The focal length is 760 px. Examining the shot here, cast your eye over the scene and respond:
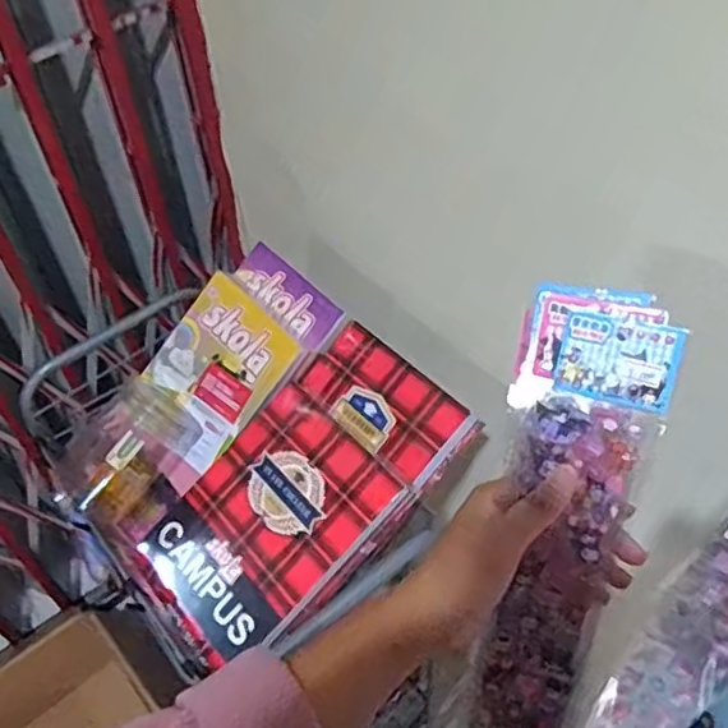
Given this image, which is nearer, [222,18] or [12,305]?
[222,18]

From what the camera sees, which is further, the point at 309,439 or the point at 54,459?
the point at 54,459

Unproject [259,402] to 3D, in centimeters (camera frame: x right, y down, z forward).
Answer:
(-11.1, 4.1, 80.6)

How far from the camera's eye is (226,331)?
33.73 inches

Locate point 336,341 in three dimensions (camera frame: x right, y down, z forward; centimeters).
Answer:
(-3.0, -2.5, 83.3)

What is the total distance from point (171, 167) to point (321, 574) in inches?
25.74

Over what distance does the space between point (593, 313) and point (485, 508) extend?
123 millimetres

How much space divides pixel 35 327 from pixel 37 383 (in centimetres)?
25.2

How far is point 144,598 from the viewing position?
753 millimetres

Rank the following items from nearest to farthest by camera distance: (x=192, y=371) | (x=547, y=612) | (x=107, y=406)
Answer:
(x=547, y=612)
(x=192, y=371)
(x=107, y=406)

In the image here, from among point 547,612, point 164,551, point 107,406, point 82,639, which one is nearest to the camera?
point 547,612

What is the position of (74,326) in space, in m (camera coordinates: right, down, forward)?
(-0.430, -0.056, 1.124)

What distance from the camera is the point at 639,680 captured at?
461 mm

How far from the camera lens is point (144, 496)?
837 millimetres

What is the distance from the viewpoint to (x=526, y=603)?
45.0 cm

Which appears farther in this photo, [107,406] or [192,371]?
[107,406]

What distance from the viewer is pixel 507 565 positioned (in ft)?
1.342

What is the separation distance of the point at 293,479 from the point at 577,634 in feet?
1.178

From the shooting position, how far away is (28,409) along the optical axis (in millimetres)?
887

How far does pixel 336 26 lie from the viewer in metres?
1.024

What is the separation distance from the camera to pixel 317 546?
70.6 cm

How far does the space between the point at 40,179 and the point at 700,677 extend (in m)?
0.930

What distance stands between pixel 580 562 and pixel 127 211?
85.4 cm
